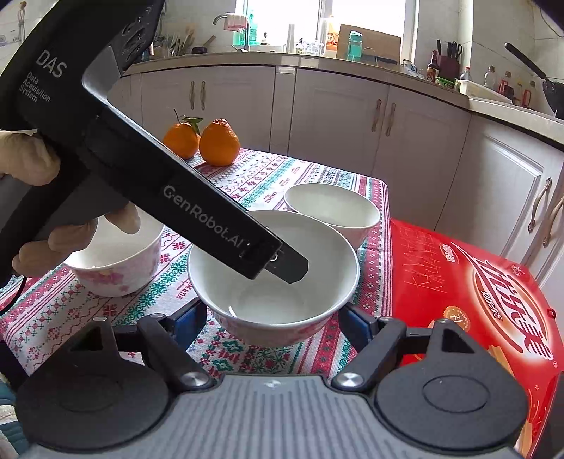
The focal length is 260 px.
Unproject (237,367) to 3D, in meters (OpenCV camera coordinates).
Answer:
(-0.026, 0.092, 0.178)

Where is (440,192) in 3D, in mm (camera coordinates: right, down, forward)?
(754, -222, 992)

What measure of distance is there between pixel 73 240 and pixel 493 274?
492 millimetres

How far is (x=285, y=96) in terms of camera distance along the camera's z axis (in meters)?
0.987

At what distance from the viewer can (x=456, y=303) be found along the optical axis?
25.8cm

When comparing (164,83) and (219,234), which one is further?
(164,83)

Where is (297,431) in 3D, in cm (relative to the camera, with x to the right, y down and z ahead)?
(0.4, 3.4, 3.8)

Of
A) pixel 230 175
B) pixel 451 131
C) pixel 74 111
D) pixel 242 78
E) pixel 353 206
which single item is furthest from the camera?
pixel 242 78

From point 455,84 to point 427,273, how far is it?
1.245m

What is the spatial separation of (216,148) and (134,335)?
0.441 metres

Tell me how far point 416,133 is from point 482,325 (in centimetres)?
93.0

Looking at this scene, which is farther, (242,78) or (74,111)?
(242,78)

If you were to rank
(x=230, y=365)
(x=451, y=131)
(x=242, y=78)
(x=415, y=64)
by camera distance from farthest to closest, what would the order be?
(x=415, y=64), (x=242, y=78), (x=451, y=131), (x=230, y=365)

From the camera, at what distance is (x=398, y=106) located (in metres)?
0.865

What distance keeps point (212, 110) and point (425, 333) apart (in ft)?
4.118

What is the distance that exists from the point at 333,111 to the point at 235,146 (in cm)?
67.9

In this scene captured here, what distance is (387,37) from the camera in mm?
1031

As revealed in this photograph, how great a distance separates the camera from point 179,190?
7.7 centimetres

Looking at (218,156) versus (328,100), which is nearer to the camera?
(218,156)

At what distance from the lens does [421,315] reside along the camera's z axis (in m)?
0.244

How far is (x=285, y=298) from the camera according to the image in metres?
0.181

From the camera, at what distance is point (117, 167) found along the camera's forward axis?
0.069 metres

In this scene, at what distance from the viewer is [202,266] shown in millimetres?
154
